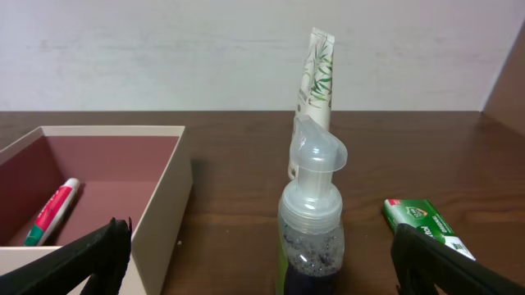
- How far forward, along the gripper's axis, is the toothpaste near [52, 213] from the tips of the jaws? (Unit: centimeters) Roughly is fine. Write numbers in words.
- Seventeen centimetres.
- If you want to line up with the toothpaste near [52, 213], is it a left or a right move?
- Left.
